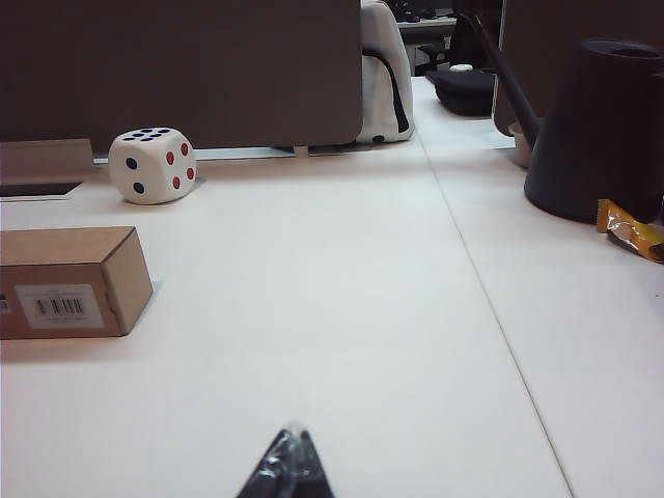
Ignoring sideways offset, the rectangular box near (73, 282) is ahead of the fingertips along the tool axis by 222 millimetres.
Relative to the jaws, the side-to-side position of the rectangular box near (73, 282) is 194 millimetres left.
